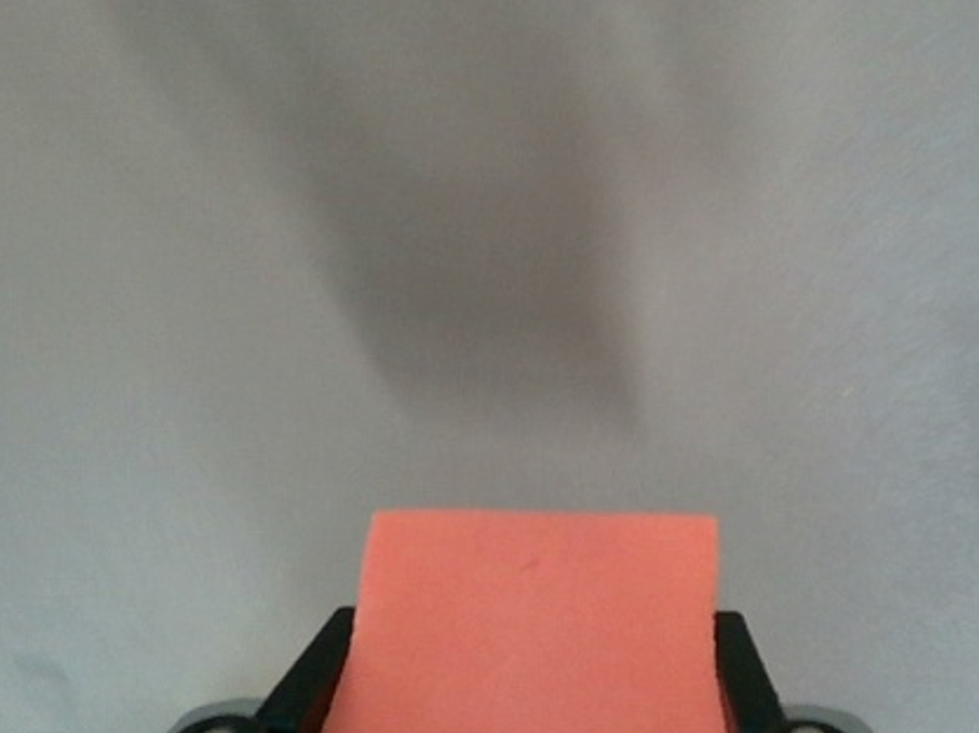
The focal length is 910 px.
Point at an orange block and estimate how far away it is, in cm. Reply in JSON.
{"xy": [527, 705], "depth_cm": 12.8}
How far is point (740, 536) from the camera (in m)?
0.259
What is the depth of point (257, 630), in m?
0.306
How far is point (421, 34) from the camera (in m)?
0.208
